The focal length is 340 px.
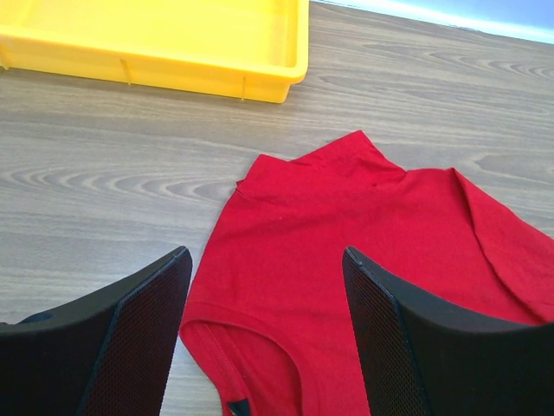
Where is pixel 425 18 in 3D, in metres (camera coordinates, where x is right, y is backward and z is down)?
(0.218, -0.500, -0.288)

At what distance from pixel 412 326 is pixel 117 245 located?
0.30 m

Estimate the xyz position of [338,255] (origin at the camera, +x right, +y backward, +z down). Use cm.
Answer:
(5.9, -33.8, 4.3)

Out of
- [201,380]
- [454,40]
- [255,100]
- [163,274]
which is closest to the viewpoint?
[163,274]

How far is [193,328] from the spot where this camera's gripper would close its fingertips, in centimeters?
17.6

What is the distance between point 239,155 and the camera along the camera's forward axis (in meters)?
0.37

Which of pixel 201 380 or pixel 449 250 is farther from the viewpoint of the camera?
pixel 449 250

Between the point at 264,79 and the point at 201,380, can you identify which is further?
the point at 264,79

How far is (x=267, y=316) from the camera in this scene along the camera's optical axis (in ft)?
1.01

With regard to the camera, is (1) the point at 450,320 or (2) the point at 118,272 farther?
(2) the point at 118,272

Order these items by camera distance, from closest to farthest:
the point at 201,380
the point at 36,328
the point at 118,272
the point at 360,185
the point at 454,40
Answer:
the point at 36,328
the point at 201,380
the point at 118,272
the point at 360,185
the point at 454,40

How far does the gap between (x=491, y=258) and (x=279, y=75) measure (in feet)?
0.97

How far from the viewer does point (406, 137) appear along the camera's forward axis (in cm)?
41.0

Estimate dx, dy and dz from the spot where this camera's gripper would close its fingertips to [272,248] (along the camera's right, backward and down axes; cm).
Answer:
(0.0, -18.2, 1.6)

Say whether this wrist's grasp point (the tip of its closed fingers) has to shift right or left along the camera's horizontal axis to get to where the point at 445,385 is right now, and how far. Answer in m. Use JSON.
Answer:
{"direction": "right", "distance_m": 0.036}

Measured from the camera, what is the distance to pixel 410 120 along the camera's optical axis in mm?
421

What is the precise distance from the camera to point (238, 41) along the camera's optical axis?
1.402ft

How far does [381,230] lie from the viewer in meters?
0.36

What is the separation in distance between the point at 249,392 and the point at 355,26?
1.543ft

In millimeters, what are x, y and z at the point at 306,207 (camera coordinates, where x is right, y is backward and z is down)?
(28, -350, -5)

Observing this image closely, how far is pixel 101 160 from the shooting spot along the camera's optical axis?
34.1 cm

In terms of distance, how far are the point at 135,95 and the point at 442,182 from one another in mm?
363

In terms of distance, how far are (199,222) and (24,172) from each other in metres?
0.18

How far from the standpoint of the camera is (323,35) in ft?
1.49

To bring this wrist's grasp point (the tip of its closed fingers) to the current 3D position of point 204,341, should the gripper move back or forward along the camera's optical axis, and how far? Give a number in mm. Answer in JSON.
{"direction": "forward", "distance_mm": 139}

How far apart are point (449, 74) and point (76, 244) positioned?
1.640 feet

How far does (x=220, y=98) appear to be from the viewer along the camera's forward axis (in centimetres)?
39.1
